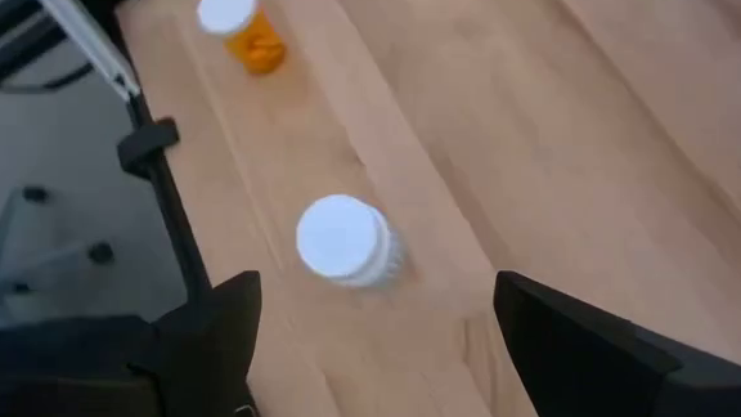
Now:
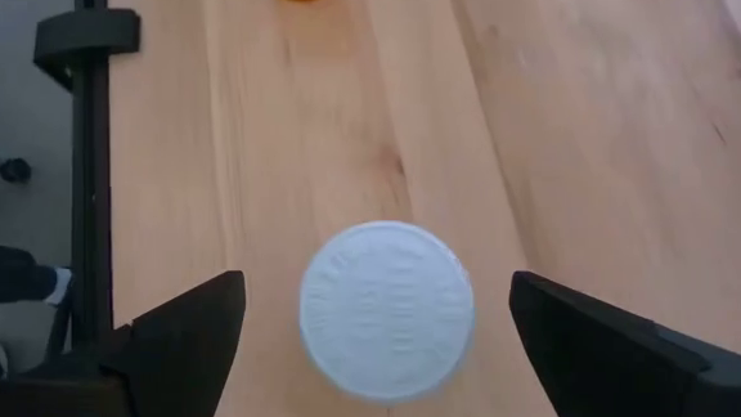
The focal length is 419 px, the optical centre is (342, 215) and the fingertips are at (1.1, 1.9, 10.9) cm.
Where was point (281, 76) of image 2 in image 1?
[269, 126]
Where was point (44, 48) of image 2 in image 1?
[125, 159]
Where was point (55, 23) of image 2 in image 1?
[128, 142]
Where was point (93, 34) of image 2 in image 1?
[151, 139]
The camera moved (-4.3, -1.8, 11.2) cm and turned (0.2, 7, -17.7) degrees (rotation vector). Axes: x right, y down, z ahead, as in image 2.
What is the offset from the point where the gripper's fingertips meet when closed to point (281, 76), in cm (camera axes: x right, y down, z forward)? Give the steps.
Same point in image 1: (269, 126)
Lens distortion: small
Corrected for the turn = (269, 126) rotated by (-0.2, -7, 17.7) degrees = (247, 99)
Disparity in x = 247 - 281 = -34 px
Pixels from centre = 247 - 342 = -95 px
Depth = (focal length · move right - pixels from centre · move ahead) / disparity = (419 · (-4.3) - (-95) · 11.2) / (-34) = (-1801.7 - (-1064)) / (-34) = -737.7 / (-34) = 21.7 cm
Right of the camera = (x - centre x) · depth / focal length = (281 - 342) · 21.7 / 419 = -3.2 cm
Down from the camera = (y - centre y) · depth / focal length = (76 - 215) · 21.7 / 419 = -7.2 cm
From the fingertips = (right, down, depth) - fingertips = (-3.2, -7.2, 21.7) - (1.1, 1.9, 10.9) = (-4.3, -9.1, 10.8) cm
Between the fingers? no
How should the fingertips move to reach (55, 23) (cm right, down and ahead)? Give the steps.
Same point in image 1: (128, 142)
Lens distortion: small
Corrected for the turn = (128, 142) rotated by (-0.2, -7, 17.7) degrees = (95, 64)
Disparity in y = 64 - 23 = 41 px
Pixels from centre = 64 - 215 = -151 px
Depth = (focal length · move down - pixels from centre · move ahead) / disparity = (419 · (-1.8) - (-151) · 11.2) / 41 = (-754.2 - (-1691.2)) / 41 = 937 / 41 = 22.9 cm
Right of the camera ≈ -15.9 cm
Down from the camera ≈ -10.5 cm
From the fingertips = (right, down, depth) - fingertips = (-15.9, -10.5, 22.9) - (1.1, 1.9, 10.9) = (-17.0, -12.4, 12.0) cm
Between the fingers? no
